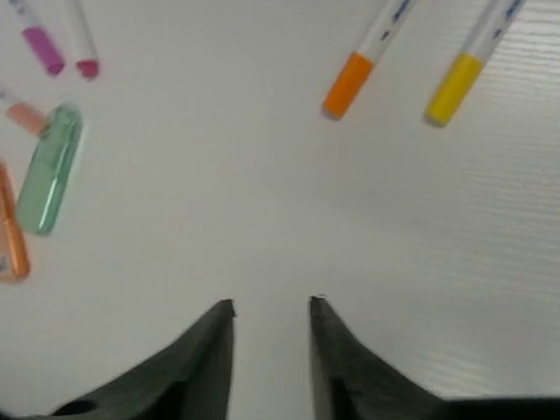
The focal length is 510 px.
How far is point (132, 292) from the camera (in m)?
0.321
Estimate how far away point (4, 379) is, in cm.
37.2
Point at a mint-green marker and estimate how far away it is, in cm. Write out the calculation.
Location: (45, 184)
Opposite edges: (29, 232), (71, 105)
Size in the image = √((71 − 29)² + (232 − 105)²) = 134 px
Physical size ≈ 8.9 cm
Depth = focal length × physical size / size in the image = 510 × 8.9 / 134 = 33.9 cm
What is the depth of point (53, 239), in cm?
34.0
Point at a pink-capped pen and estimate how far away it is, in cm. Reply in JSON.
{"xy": [36, 35], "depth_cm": 32.5}
